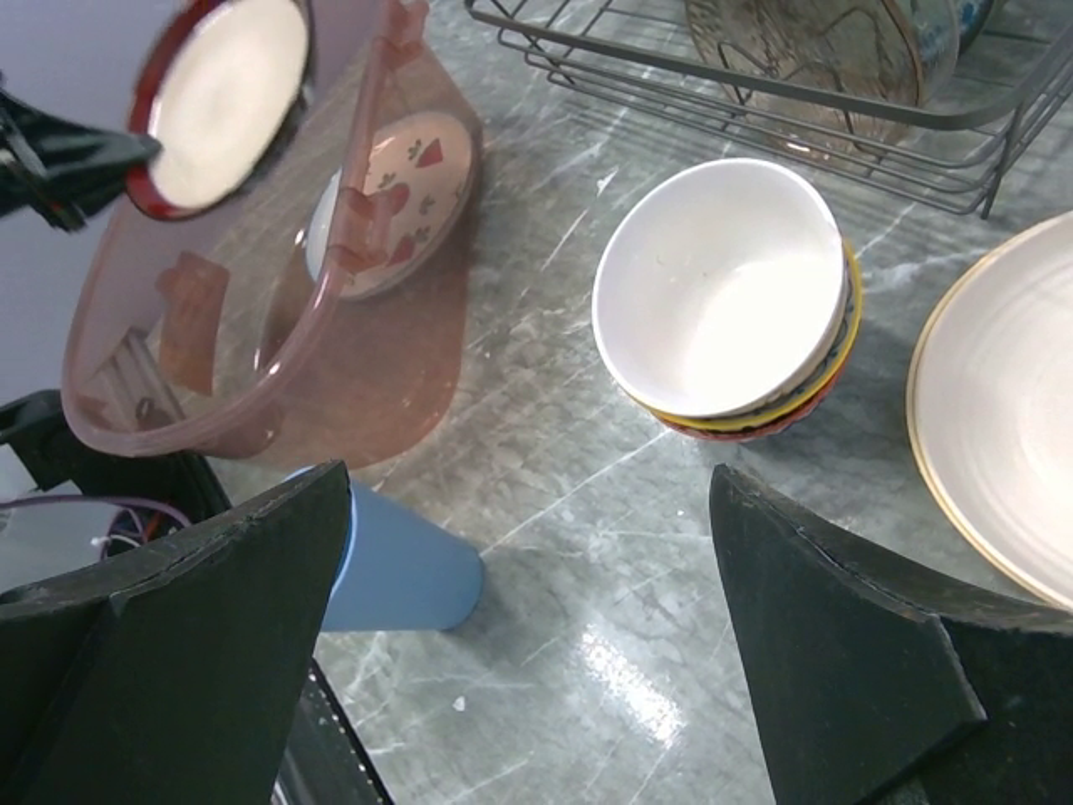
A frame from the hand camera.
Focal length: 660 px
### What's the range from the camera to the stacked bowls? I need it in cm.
31.7 cm

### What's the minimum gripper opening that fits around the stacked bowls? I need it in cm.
11.7 cm

